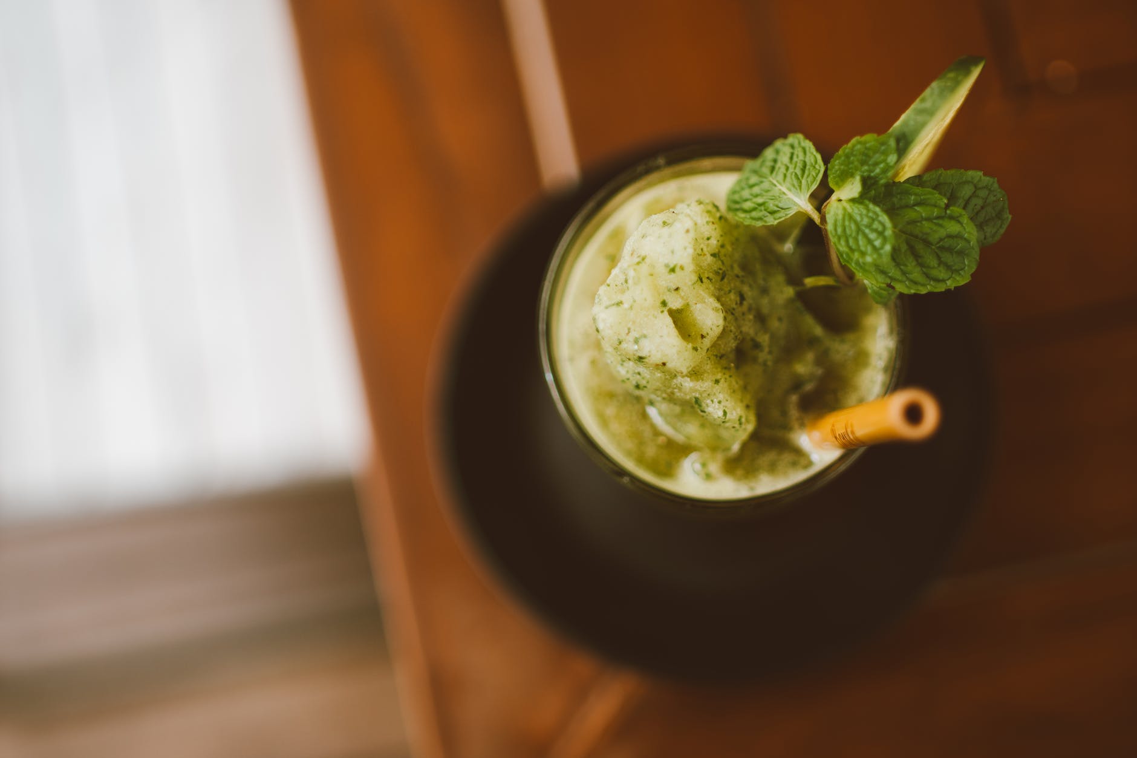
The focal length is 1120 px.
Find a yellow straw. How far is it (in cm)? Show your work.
Pixel: (879, 421)
Edge pixels: (808, 435), (938, 409)
Span in pixels = sqrt((938 - 808)^2 + (435 - 409)^2) = 133 px
Real span ≈ 2.5 cm
Depth = focal length * real span / span in pixels = 1120 * 2.5 / 133 = 21.1 cm
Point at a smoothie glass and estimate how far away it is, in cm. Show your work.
Pixel: (562, 310)
Edge pixels: (586, 204), (780, 501)
Span in pixels = sqrt((780 - 586)^2 + (501 - 204)^2) = 355 px
Real span ≈ 8.4 cm
Depth = focal length * real span / span in pixels = 1120 * 8.4 / 355 = 26.5 cm
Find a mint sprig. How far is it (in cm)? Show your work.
Pixel: (881, 205)
Edge pixels: (729, 192), (1006, 202)
Span in pixels = sqrt((1006 - 729)^2 + (202 - 192)^2) = 277 px
Real span ≈ 5.7 cm
Depth = focal length * real span / span in pixels = 1120 * 5.7 / 277 = 23.0 cm
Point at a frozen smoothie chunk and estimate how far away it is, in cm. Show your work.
Pixel: (690, 323)
Edge pixels: (679, 205), (701, 449)
Span in pixels = sqrt((701 - 679)^2 + (449 - 205)^2) = 245 px
Real span ≈ 5.2 cm
Depth = focal length * real span / span in pixels = 1120 * 5.2 / 245 = 23.8 cm
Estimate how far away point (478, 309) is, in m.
0.318
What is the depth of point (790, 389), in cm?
26.3
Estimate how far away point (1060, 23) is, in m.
0.326
